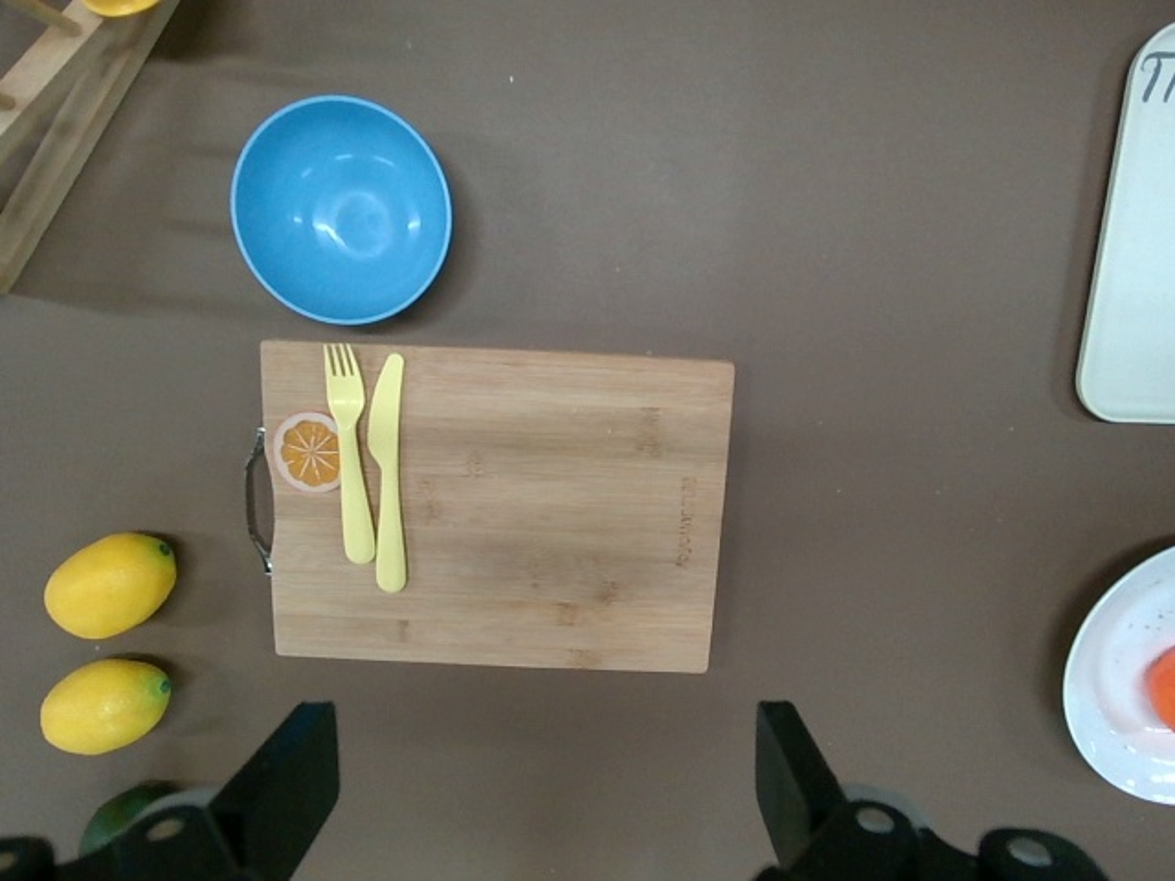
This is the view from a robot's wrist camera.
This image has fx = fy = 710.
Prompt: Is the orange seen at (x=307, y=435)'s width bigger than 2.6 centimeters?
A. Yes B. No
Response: A

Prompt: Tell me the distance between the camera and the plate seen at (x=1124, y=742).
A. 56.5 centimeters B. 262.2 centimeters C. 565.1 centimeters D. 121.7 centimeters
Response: A

